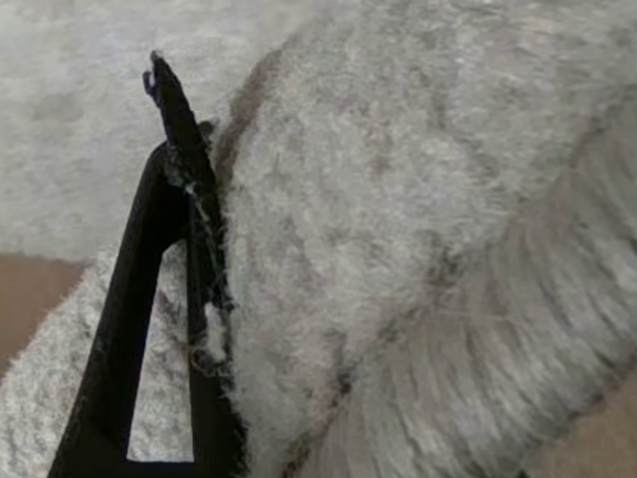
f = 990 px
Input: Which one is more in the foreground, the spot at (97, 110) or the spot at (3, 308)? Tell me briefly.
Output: The spot at (97, 110) is closer.
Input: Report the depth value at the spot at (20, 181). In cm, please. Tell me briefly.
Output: About 54.2 centimeters.
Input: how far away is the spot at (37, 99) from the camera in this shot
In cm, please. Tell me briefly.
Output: I'd say 48.0 centimeters.
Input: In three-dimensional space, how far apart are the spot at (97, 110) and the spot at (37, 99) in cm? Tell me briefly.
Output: Looks like 3.8 centimeters.
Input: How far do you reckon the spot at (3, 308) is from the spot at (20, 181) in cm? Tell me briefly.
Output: That's roughly 16.9 centimeters.
